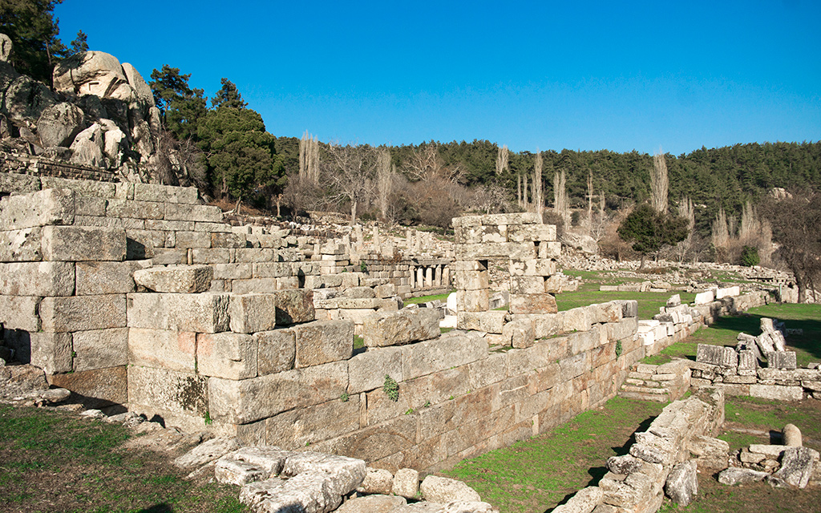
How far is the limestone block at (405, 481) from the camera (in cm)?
511.3
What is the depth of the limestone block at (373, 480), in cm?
467.6
